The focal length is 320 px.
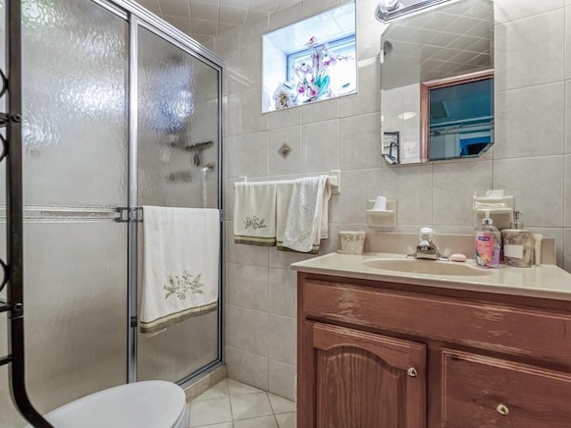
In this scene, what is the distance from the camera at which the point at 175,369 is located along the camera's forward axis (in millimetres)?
1638

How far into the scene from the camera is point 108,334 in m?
1.32

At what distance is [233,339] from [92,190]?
46.1 inches

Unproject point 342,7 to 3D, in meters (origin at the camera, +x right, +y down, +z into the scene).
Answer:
(0.28, -1.01, 1.60)

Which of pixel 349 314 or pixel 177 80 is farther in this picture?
pixel 177 80

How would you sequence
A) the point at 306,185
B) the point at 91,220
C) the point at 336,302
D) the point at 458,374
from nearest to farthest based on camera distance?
the point at 458,374
the point at 336,302
the point at 91,220
the point at 306,185

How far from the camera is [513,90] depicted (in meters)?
1.24

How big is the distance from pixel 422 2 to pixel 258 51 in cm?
86

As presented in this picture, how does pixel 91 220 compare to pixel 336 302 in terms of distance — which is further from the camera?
pixel 91 220

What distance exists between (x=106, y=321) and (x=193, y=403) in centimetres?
71

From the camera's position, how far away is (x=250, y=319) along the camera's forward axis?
1.85 metres

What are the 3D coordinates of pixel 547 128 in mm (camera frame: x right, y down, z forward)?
(940, -307, 1185)

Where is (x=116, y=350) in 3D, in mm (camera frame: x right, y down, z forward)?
(-730, 591, 1351)

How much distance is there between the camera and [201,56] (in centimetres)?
179

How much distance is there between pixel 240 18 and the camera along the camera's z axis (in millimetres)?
1818

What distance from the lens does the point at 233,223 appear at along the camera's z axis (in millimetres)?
1788

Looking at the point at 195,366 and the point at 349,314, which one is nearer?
the point at 349,314

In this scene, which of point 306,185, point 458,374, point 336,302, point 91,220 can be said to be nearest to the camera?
point 458,374

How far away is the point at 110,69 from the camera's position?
4.33 feet

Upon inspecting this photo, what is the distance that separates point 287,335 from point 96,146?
1287 millimetres

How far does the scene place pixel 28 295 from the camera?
1079mm

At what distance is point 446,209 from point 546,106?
0.48 m

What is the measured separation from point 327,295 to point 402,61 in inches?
42.1
